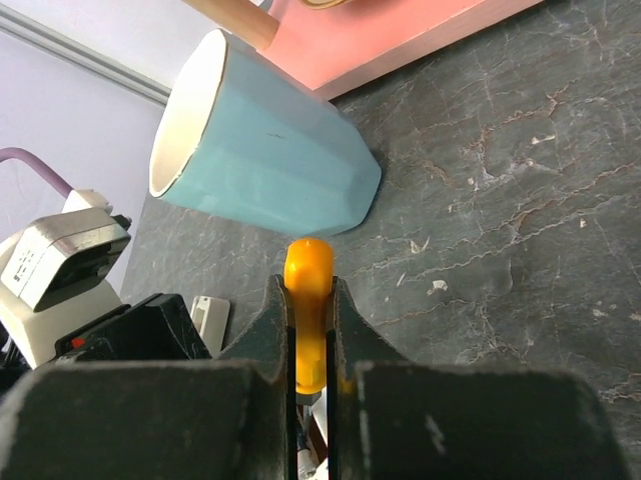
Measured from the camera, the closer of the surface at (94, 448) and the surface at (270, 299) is the surface at (94, 448).
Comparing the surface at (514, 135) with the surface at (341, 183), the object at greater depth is the surface at (341, 183).
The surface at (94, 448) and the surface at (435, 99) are 22.4 centimeters apart.
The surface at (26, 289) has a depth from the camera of 17.9 centimeters.
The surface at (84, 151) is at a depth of 68.6 centimeters.
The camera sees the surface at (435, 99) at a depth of 21.6 centimeters.
